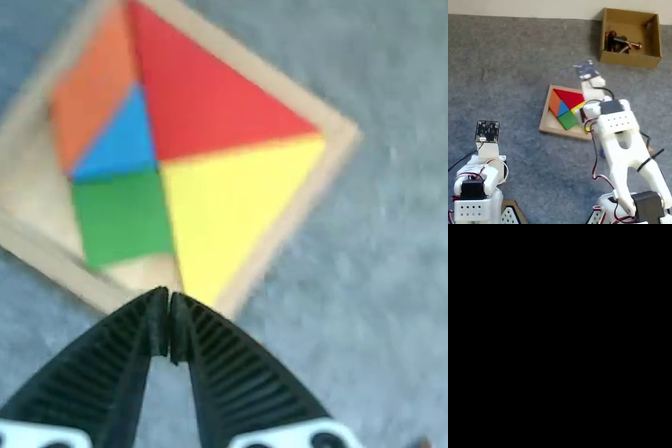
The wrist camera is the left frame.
How wide does the hand have to open to take the green square @ (123, 218)? Answer: around 3.5 cm
